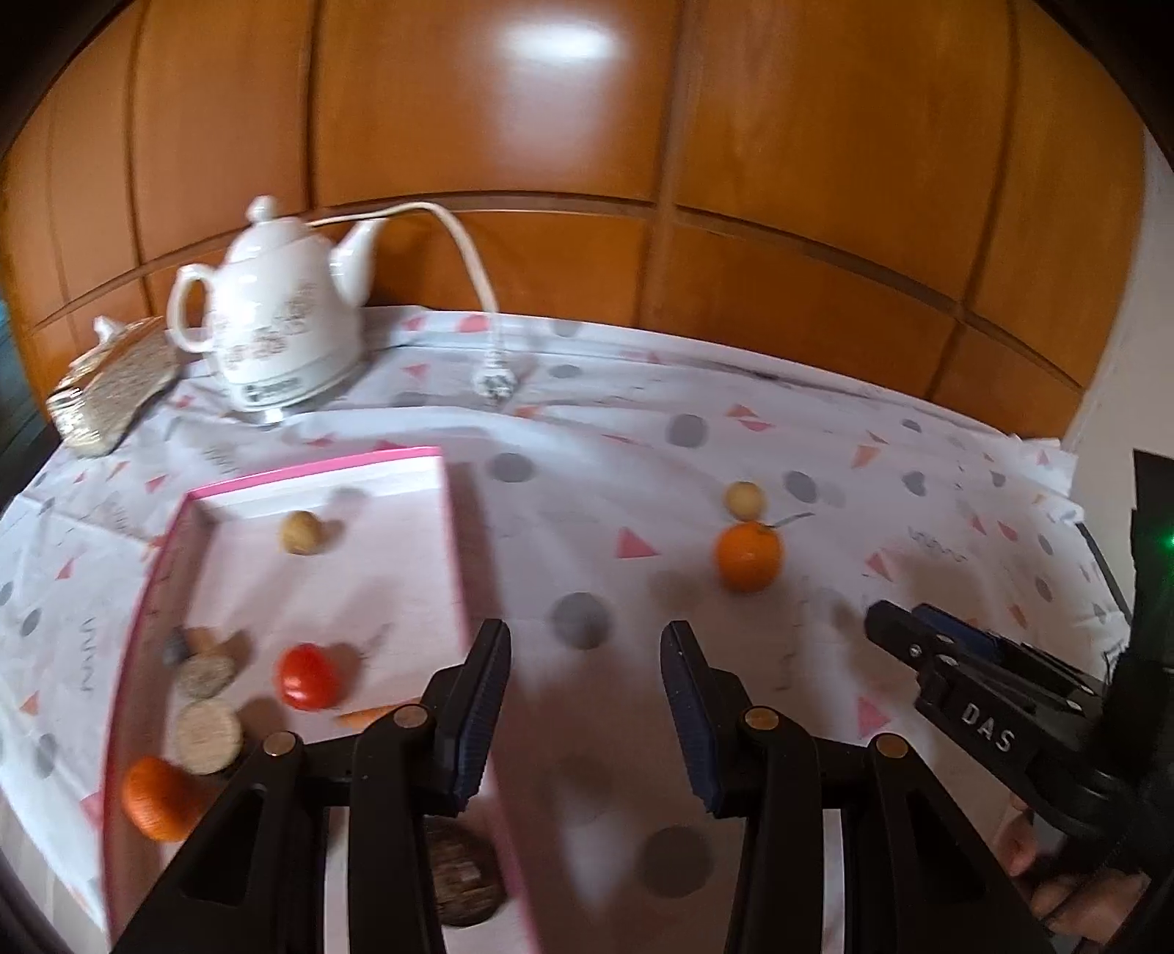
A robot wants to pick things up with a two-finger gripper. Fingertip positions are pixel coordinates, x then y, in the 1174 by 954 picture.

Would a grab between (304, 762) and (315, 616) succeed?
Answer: Yes

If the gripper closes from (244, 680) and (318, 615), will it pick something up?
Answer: No

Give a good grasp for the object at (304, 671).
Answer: [[271, 720], [351, 651]]

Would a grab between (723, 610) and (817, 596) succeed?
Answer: No

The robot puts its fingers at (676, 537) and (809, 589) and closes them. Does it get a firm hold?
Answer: Yes

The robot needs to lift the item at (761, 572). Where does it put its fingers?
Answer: [[699, 539], [789, 591]]

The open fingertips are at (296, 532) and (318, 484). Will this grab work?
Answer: No

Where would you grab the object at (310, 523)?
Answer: [[263, 532], [343, 535]]

